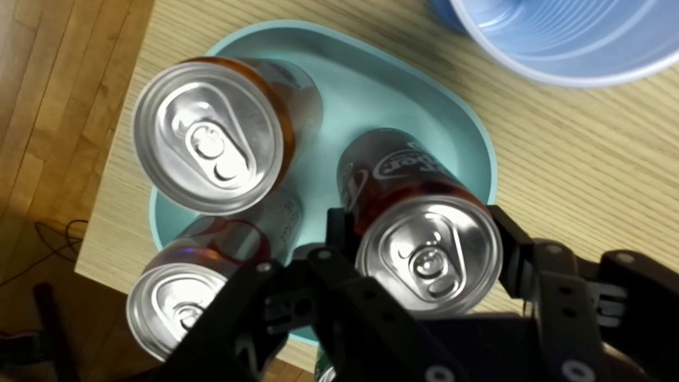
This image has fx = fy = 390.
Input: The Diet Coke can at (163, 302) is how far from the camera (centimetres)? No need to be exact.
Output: Approximately 16 cm.
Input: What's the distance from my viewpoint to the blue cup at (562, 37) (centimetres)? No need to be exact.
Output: It's about 16 cm away.
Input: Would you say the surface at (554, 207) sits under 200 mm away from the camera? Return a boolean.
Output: False
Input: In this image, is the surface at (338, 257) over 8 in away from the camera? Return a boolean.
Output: False
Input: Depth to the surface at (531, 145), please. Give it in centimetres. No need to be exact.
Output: Close to 24 cm.
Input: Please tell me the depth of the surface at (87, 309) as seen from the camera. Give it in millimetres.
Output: I'd estimate 1228 mm.
